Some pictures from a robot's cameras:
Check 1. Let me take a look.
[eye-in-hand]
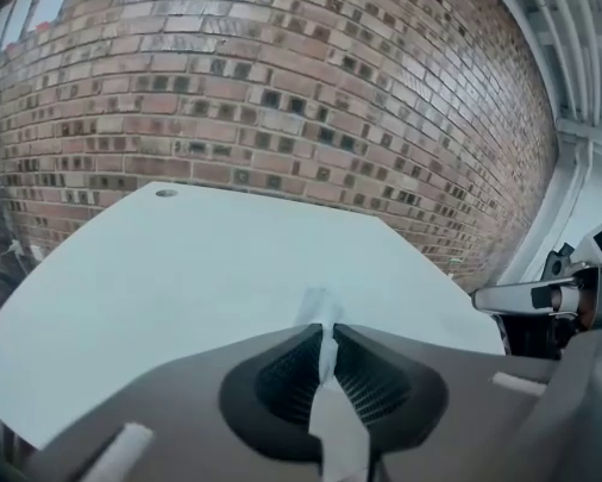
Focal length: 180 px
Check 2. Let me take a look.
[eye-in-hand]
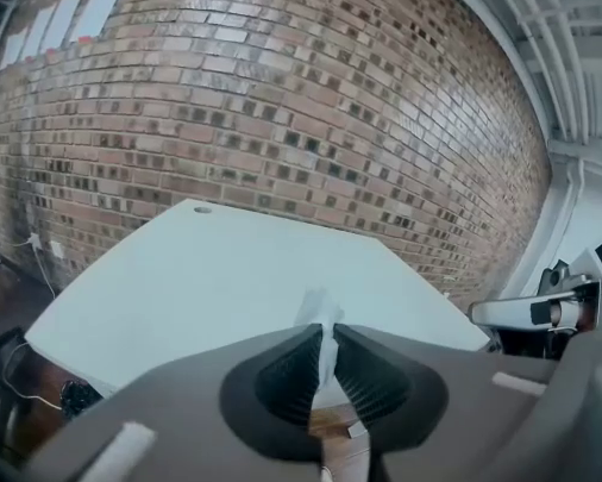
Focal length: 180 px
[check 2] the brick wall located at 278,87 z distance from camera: 48.7 centimeters
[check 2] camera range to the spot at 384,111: 55.9 centimeters
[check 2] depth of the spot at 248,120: 52.3 centimeters
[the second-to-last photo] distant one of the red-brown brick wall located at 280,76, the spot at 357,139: The spot at 357,139
